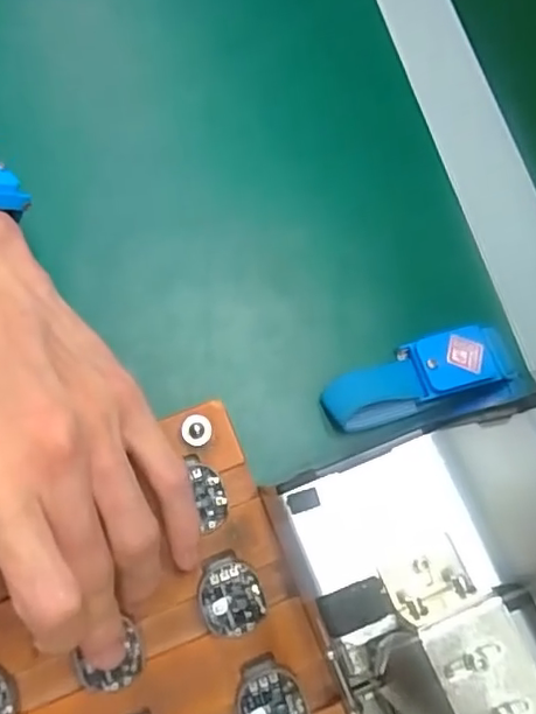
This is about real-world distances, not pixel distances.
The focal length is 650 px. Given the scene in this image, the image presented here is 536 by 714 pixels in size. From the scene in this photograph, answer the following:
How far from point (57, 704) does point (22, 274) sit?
160 mm

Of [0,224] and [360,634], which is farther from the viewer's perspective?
[0,224]

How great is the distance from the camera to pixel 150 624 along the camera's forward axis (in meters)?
0.260

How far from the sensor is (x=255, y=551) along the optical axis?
267 millimetres

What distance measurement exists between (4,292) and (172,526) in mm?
105

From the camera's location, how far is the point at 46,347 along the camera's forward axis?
0.223 m

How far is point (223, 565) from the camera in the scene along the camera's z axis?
261 millimetres

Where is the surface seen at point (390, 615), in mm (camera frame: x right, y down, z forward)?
(35, 75, 204)

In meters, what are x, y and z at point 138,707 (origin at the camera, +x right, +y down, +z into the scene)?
(-0.050, 0.128, 0.250)

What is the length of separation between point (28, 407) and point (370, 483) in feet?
0.361

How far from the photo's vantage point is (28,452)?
197 millimetres

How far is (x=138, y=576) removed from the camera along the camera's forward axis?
0.232m

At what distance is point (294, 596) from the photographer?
0.873ft

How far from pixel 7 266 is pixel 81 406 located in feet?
0.219

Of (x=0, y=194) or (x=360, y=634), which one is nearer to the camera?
(x=360, y=634)

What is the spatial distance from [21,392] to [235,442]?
3.82 inches

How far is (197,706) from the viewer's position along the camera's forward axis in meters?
0.253

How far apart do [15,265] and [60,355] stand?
0.147 ft

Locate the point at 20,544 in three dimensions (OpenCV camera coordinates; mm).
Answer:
(-73, 54, 190)

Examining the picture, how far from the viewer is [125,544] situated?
0.219m
